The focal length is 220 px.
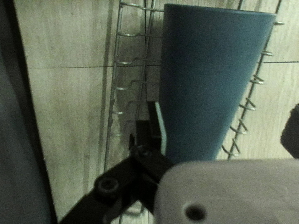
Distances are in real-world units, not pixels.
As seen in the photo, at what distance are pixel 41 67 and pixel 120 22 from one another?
4.80 inches

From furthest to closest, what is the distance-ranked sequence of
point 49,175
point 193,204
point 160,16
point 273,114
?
point 49,175
point 273,114
point 160,16
point 193,204

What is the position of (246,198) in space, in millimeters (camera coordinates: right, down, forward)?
(29, 26, 70)

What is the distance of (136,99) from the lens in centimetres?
29.6

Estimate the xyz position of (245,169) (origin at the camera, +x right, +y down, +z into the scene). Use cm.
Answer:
(3.3, 2.0, 8.0)

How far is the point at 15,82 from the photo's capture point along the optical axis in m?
0.299

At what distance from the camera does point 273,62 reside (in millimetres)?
272

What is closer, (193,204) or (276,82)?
(193,204)

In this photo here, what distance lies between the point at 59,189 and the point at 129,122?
0.172 metres

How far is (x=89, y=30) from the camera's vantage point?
10.64 inches

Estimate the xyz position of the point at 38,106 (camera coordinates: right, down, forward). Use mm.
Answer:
(-158, -8, 307)

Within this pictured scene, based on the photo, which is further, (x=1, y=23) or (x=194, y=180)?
(x=1, y=23)

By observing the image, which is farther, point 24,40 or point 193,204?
point 24,40

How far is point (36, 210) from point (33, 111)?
0.161 m

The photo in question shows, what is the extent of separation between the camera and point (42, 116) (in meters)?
0.312

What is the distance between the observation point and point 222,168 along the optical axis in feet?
0.264

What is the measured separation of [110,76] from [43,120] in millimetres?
120

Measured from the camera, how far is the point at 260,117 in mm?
295

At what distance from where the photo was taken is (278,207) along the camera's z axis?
0.225 feet

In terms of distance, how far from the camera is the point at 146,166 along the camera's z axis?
0.097m

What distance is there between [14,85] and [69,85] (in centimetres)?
8.3

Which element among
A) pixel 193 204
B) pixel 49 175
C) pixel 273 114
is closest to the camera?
pixel 193 204

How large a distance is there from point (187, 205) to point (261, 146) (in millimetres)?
275
